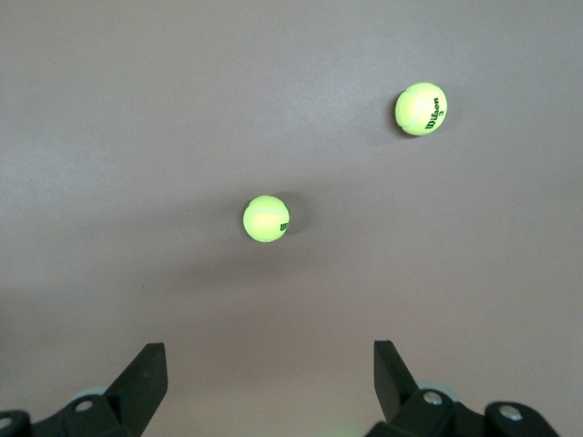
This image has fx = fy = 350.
Q1. Give me the side offset to the fuzzy yellow-green tennis ball seen at (x=422, y=105), measured from the fingertips. Roughly is fine.
A1. 0.18 metres to the right

Q2. Tell me the up/down offset of the fuzzy yellow-green tennis ball seen at (x=422, y=105) relative to the end effector's line of sight in the wrist image. Roughly is fine.
A2. 0.18 metres up

Q3. Tell me whether the jaws would still fall short of the fuzzy yellow-green tennis ball seen at (x=422, y=105) once pushed 0.2 metres along their axis. (yes/no)
A3. yes

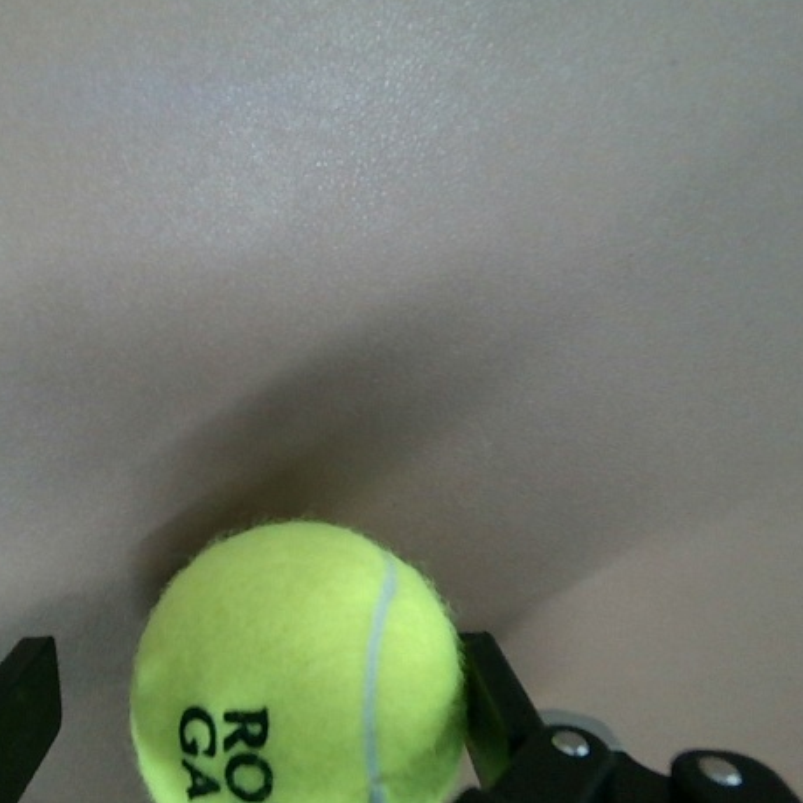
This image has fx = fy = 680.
Q4. Give me the side offset to the fuzzy yellow-green tennis ball, measured from the fingertips. Roughly is fine.
A4. 0.01 metres to the right

